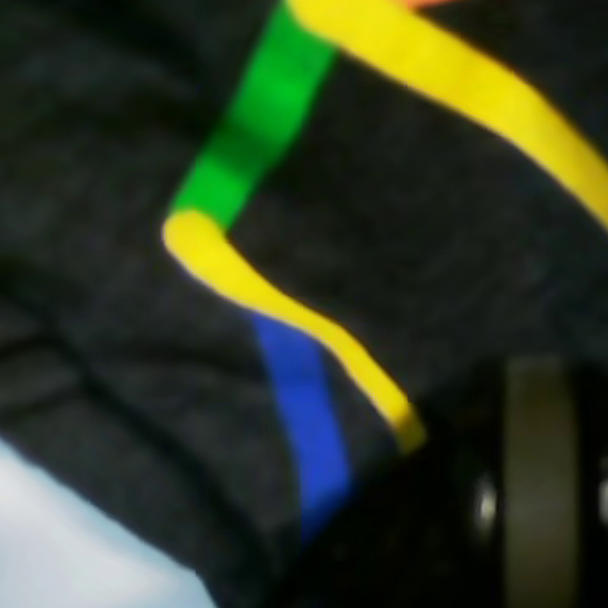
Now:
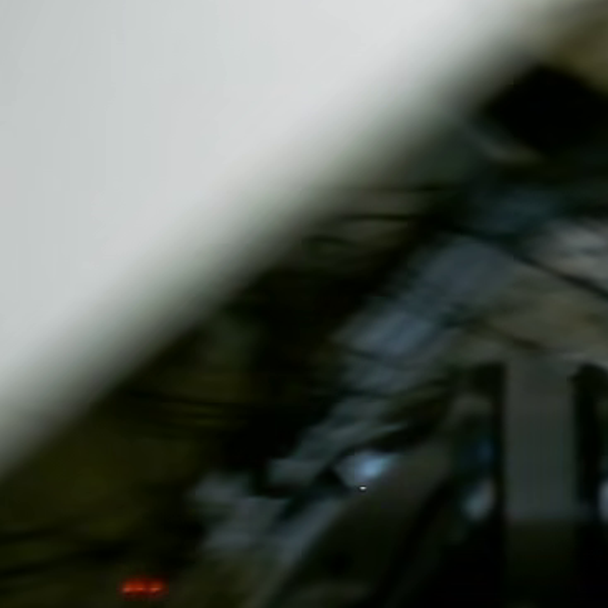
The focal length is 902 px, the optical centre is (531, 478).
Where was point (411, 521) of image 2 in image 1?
on the gripper
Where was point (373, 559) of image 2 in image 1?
on the gripper
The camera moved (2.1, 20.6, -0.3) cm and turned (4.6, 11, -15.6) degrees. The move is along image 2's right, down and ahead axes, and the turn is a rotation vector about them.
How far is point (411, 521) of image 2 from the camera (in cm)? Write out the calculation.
Same point in image 1: it moves with the camera, so can't triangulate
Depth by eye: about 9.0 cm
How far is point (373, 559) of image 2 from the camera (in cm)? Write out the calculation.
Same point in image 1: it moves with the camera, so can't triangulate
Depth by eye: about 8.5 cm
